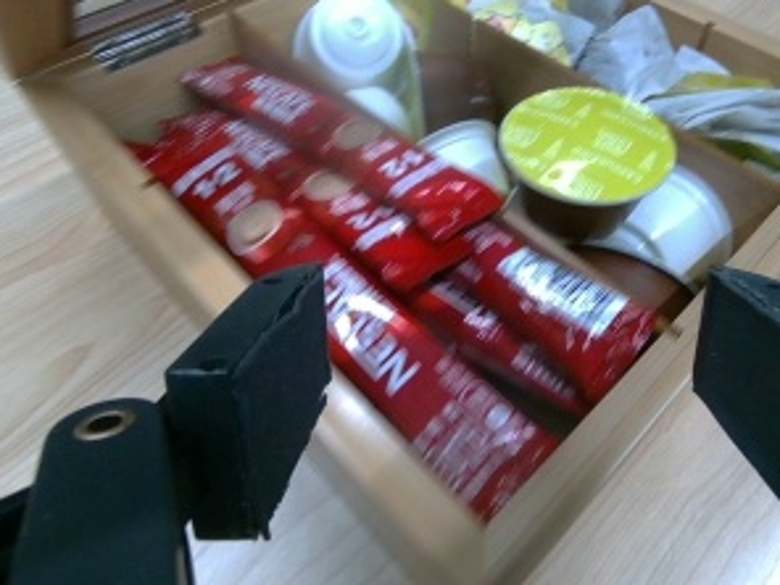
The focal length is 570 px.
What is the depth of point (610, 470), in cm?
12.3
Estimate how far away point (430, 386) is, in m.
0.134
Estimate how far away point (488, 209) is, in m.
0.162
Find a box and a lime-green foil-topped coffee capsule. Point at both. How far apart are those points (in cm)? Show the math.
Box: pixel (88, 98), depth ≈ 20.7 cm
Lime-green foil-topped coffee capsule: pixel (588, 146), depth ≈ 17.2 cm
Difference across the image ≈ 17.6 cm
Depth difference = 20.7 − 17.2 = 3.5 cm
Total distance = √(difference across the image² + depth difference²) = √(17.6² + 3.5²) = 17.9 cm
